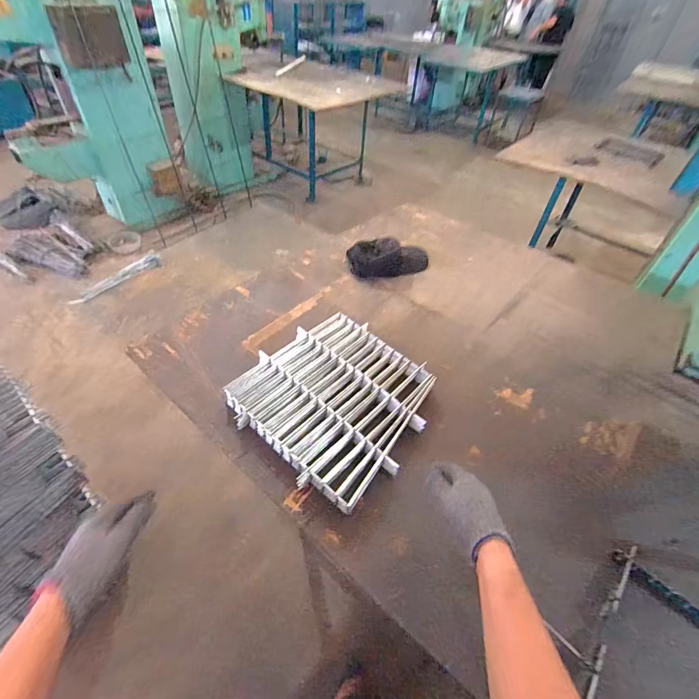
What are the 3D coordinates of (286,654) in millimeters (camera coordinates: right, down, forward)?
(-205, 1000, 1221)

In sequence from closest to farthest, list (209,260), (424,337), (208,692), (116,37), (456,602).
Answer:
(456,602) → (424,337) → (208,692) → (116,37) → (209,260)

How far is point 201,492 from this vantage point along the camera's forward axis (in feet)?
4.774

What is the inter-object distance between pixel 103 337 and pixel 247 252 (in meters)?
1.132

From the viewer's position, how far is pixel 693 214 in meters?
1.633

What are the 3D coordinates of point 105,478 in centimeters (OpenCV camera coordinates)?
(-100.9, 53.3, 154.2)

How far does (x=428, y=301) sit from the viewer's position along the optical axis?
1073 millimetres

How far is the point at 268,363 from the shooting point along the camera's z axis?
82.6 centimetres

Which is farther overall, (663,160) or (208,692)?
(663,160)

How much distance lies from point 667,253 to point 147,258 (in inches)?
111.82

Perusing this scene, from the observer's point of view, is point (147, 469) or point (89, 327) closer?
point (147, 469)

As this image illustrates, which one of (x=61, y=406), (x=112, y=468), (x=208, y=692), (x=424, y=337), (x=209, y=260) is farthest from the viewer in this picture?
(x=209, y=260)

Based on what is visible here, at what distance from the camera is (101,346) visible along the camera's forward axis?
1.990 meters

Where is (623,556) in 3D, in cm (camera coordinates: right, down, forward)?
(44.9, 33.9, 61.1)

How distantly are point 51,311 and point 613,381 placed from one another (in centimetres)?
269.5

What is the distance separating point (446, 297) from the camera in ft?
3.615

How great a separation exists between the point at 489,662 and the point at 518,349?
0.742 m

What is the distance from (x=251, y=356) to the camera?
2.943 ft

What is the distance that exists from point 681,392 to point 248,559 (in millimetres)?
1437

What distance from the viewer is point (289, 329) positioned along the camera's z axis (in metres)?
0.945

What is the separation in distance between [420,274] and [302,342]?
20.08 inches

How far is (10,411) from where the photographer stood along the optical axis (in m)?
0.807
